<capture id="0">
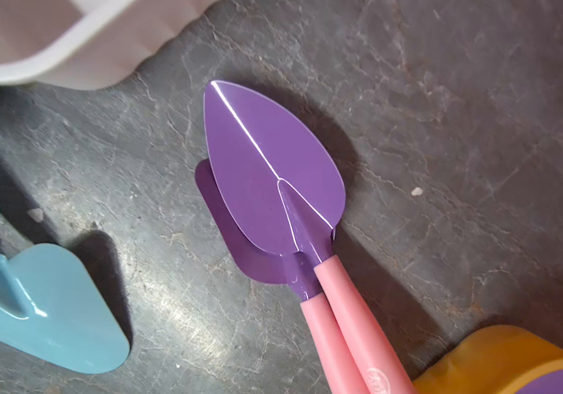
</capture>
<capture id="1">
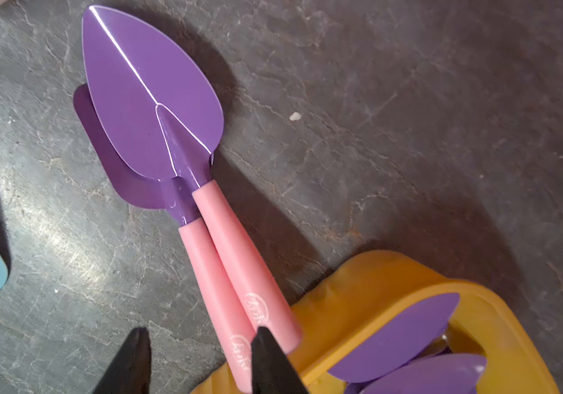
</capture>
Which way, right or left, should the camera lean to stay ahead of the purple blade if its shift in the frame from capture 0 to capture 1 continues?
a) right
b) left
b

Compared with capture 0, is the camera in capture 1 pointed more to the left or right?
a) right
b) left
a

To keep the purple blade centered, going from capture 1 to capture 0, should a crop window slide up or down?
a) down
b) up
a

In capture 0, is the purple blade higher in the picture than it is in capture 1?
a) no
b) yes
a

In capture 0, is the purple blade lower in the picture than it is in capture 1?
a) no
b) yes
b

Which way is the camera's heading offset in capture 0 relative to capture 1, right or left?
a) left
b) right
a

